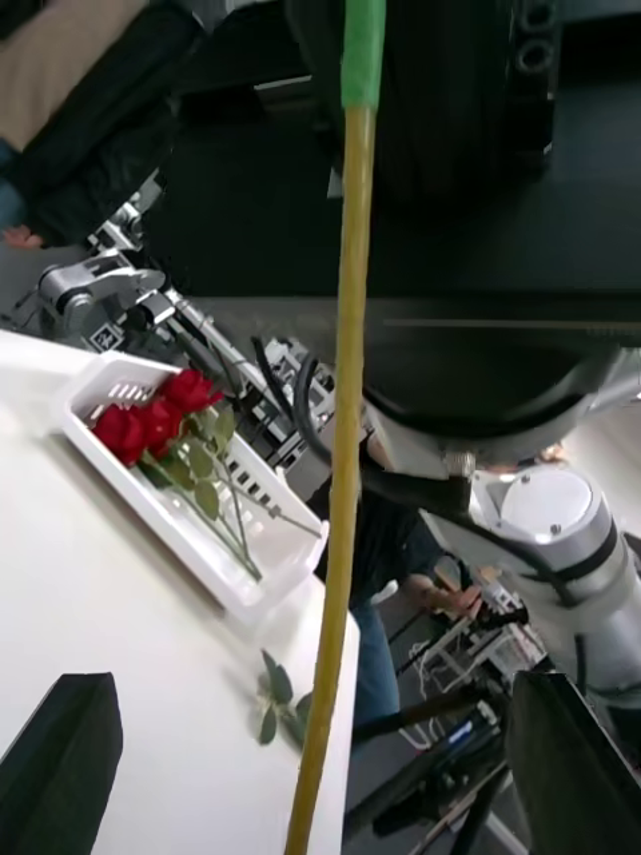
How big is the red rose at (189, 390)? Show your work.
Real size ≈ 7.6 cm
Endpoints: (171, 375), (207, 406)
Size in pixels = √((207 − 171)² + (406 − 375)²) = 48 px
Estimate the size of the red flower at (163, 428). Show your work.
Real size ≈ 7.1 cm
Endpoints: (156, 398), (169, 448)
Size in pixels = √((169 − 156)² + (448 − 398)²) = 52 px
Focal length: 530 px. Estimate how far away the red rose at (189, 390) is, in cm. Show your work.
Depth = focal length × real size ÷ size in pixels = 530 × 7.6 ÷ 48 = 83.9 cm
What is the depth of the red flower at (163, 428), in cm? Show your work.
Depth = focal length × real size ÷ size in pixels = 530 × 7.1 ÷ 52 = 72.4 cm
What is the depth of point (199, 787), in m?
0.40
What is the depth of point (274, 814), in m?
0.43
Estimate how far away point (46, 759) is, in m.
0.08
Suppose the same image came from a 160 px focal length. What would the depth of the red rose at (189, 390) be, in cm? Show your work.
Depth = focal length × real size ÷ size in pixels = 160 × 7.6 ÷ 48 = 25.3 cm
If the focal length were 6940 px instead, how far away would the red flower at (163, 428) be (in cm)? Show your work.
Depth = focal length × real size ÷ size in pixels = 6940 × 7.1 ÷ 52 = 947.6 cm
